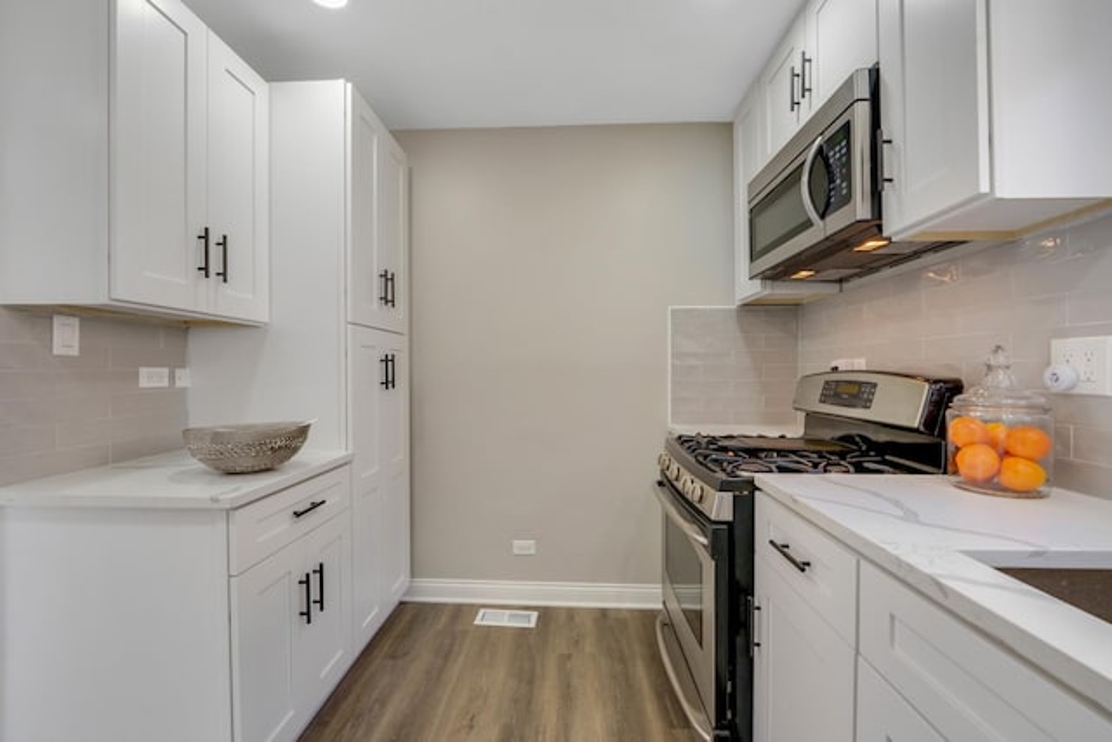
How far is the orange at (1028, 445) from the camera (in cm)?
104.0
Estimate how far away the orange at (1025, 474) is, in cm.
103.0
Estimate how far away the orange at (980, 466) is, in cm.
109.2
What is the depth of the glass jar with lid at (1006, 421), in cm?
108.9
